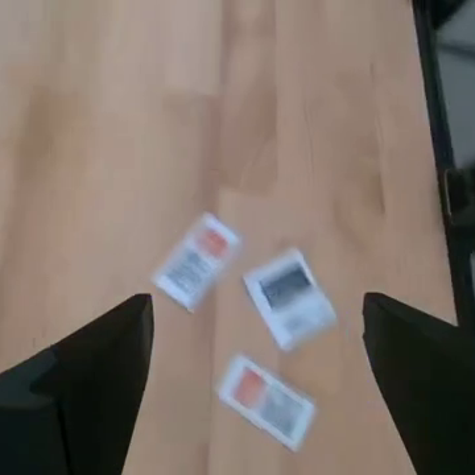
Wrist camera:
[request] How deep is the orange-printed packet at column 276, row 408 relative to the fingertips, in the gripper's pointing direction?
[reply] 12.9 centimeters
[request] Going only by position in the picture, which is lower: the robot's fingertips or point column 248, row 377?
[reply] Point column 248, row 377
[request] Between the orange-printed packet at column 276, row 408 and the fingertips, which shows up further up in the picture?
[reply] The fingertips
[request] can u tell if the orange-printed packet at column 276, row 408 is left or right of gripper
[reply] Right
